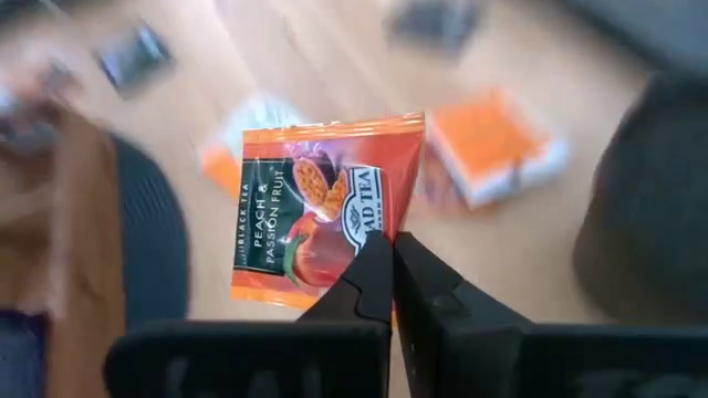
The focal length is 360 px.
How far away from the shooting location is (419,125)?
0.364 feet

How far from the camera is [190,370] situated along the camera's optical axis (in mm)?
35

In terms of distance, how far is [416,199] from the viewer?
0.246 metres

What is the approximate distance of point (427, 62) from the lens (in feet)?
1.022

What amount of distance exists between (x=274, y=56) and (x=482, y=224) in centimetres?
24.7

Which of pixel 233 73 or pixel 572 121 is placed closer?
pixel 572 121

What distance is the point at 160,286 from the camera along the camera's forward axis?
0.804 feet

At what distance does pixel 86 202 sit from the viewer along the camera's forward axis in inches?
9.74

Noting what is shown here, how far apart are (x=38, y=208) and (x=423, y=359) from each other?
11.29 inches

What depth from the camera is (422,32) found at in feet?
1.079

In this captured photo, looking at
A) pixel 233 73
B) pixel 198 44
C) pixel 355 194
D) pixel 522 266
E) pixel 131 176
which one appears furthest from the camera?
pixel 198 44

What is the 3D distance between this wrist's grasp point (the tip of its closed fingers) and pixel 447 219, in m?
0.141

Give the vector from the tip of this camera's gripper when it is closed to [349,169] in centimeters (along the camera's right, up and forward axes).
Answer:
(-1.2, 2.7, 0.4)

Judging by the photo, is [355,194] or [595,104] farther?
[595,104]

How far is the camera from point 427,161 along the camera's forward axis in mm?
257

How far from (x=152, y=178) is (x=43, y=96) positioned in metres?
0.192

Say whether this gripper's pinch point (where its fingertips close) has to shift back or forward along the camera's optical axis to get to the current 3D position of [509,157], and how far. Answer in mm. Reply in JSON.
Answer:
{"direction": "forward", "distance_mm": 127}

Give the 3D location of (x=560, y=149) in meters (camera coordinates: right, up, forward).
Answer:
(0.134, 0.030, 0.232)

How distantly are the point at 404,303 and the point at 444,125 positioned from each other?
213mm

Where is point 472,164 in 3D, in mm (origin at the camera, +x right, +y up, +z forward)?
(80, 21, 241)

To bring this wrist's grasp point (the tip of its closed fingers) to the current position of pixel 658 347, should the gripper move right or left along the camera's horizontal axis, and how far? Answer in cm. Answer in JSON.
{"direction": "right", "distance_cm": 1.9}

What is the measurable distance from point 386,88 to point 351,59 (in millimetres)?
52

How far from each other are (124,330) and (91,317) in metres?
0.029

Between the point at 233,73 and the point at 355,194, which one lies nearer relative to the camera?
the point at 355,194

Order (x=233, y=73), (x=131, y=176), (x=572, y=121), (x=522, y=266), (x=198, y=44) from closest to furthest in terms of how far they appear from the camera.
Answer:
(x=522, y=266) < (x=572, y=121) < (x=131, y=176) < (x=233, y=73) < (x=198, y=44)

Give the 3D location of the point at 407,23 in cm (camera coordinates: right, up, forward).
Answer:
(5.1, 16.2, 33.7)

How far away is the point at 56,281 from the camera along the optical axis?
20.3 cm
